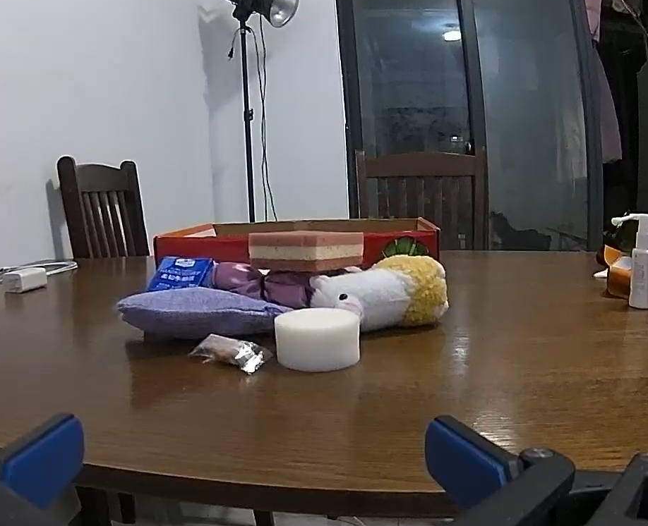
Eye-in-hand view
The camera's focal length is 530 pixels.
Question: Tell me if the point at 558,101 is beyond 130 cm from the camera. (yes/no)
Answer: Yes

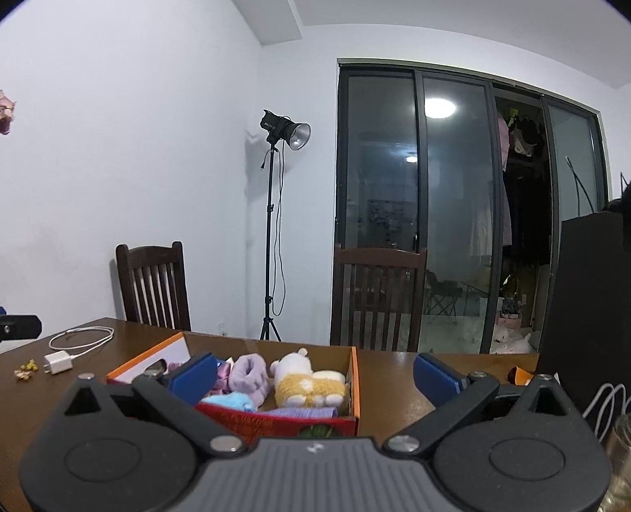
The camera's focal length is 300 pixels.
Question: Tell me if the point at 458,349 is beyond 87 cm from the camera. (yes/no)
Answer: Yes

